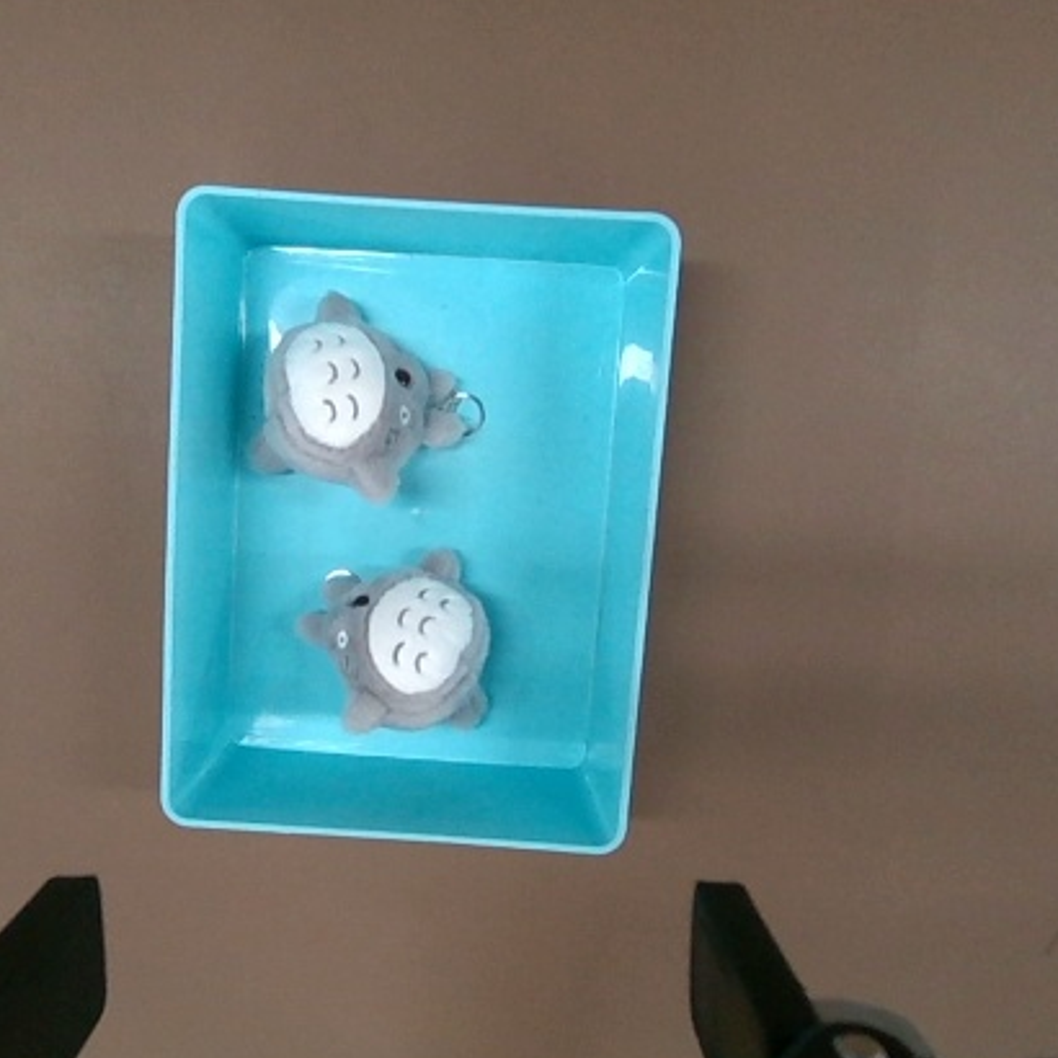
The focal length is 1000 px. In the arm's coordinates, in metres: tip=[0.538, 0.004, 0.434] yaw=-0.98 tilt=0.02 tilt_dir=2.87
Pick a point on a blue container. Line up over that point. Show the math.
Blue container: pixel (641, 501)
Where the gripper would land: (451, 604)
Offset right in the image ≈ 0.099 m
Offset up in the image ≈ 0.055 m
Image right, in the arm's axes = (cos(yaw), sin(yaw)) = (cos(-0.98), sin(-0.98)) = (0.557, -0.830)
Image up, in the arm's axes = (-sin(yaw), cos(yaw)) = (0.830, 0.557)
Move = offset right · image right + offset up · image up = 0.099 · (0.557, -0.830) + 0.055 · (0.830, 0.557) = (0.101, -0.052) m
New position = tip + move = (0.538, 0.004) + (0.101, -0.052) = (0.639, -0.048) m
Length of the move = √(0.101² + (-0.052)²) = 0.114 m
Lined up to begin with (within 0.02 m)? 0.114 ≥ 0.02, so no
